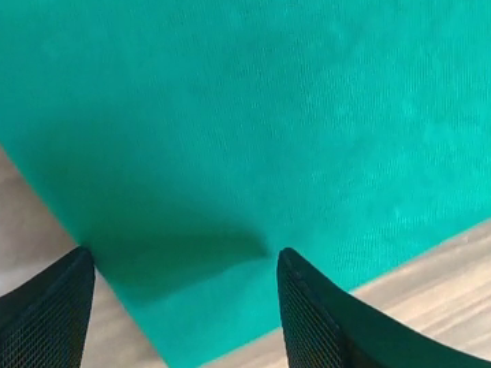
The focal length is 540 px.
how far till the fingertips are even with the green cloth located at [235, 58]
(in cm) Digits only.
2.8
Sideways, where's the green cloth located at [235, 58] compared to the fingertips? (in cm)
right by 1.4
